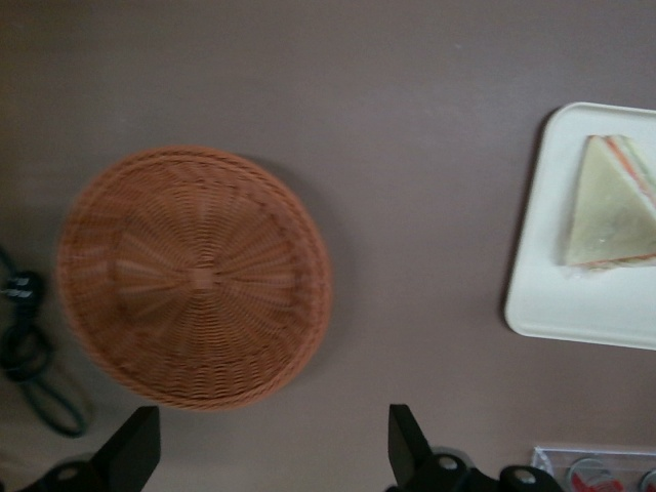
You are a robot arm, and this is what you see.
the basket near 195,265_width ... 0.288 meters
